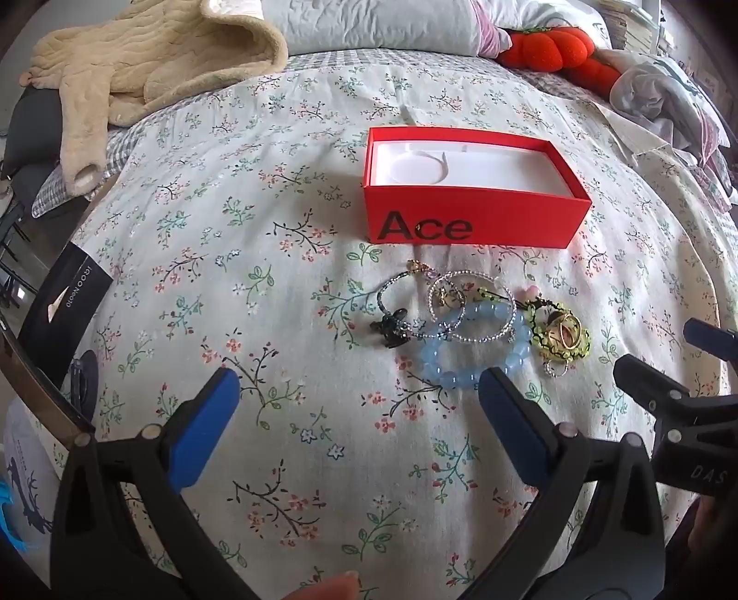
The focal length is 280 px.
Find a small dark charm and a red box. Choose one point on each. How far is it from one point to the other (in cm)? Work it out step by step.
Small dark charm: at (388, 326), depth ≈ 17.3 cm
Red box: at (413, 209), depth ≈ 18.9 cm
Gap in the image plane ≈ 8.1 cm
Depth gap = 18.9 − 17.3 = 1.6 cm
Total distance = √(gap in the image plane² + depth gap²) = √(8.1² + 1.6²) = 8.3 cm
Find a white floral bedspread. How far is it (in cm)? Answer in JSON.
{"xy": [229, 232], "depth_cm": 23.9}
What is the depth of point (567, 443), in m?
0.054
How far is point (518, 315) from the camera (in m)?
0.174
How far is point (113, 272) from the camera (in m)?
0.234
